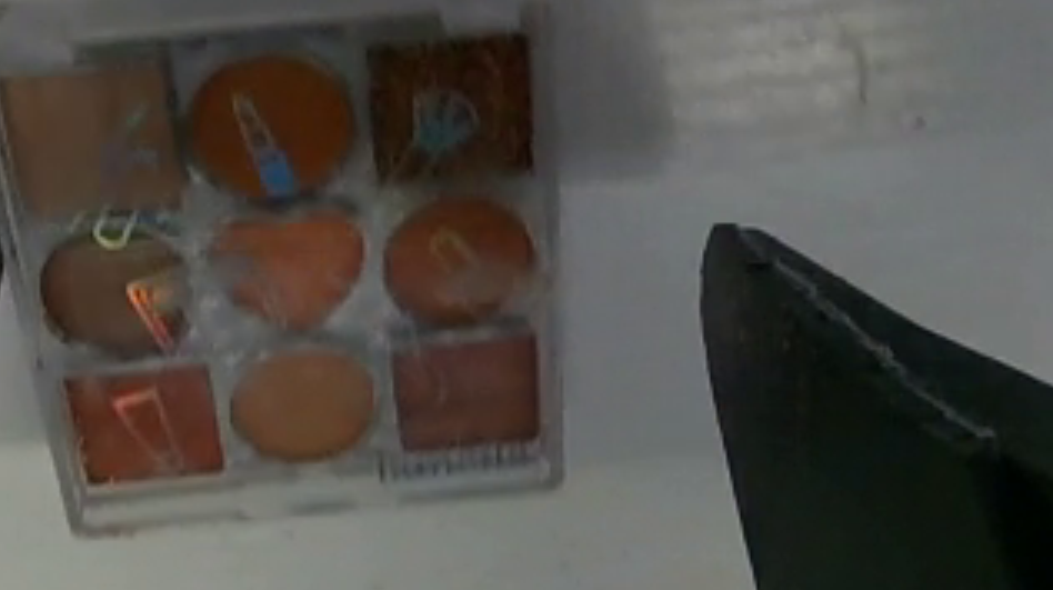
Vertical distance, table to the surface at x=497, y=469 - 0.0 cm
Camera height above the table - 14.1 cm
